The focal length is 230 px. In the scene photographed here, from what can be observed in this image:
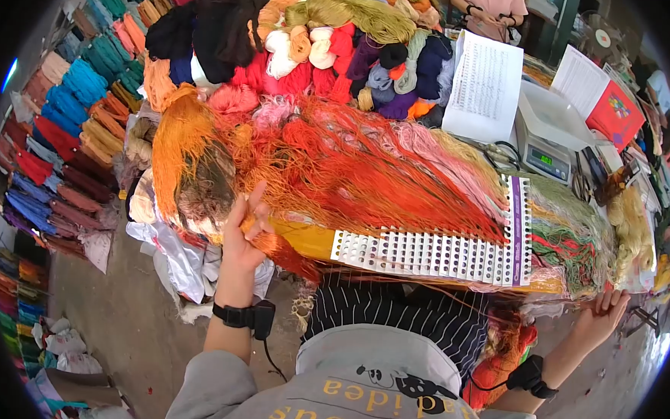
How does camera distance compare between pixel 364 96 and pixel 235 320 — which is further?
pixel 364 96

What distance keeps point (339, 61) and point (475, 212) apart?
17.58 inches

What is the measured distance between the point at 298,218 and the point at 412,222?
246 millimetres

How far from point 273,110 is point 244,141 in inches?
4.15

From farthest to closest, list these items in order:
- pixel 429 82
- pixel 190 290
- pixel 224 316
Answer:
pixel 190 290 > pixel 429 82 > pixel 224 316

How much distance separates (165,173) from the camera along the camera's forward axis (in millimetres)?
459

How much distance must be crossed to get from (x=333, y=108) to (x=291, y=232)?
0.304 m

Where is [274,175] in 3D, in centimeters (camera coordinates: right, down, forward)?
(-14.0, -7.8, 52.4)

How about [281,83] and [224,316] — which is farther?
[281,83]

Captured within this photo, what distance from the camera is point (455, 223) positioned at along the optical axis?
427mm

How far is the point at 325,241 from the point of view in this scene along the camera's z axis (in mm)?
485

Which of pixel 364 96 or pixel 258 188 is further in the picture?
pixel 364 96

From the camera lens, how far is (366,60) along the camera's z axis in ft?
1.491

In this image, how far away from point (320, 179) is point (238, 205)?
0.684 ft

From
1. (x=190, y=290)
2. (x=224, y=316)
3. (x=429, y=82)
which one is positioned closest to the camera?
(x=224, y=316)

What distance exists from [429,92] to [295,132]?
0.333 m

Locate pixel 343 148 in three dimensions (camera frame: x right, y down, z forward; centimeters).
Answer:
(1.9, -14.0, 52.1)

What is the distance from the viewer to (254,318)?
0.347 metres

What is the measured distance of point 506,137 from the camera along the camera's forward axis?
0.509 m

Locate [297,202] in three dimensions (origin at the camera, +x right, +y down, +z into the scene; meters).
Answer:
(-0.086, -0.017, 0.529)

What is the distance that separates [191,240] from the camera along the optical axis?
23.42 inches

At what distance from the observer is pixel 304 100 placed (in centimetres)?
52.8

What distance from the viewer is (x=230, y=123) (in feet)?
1.732
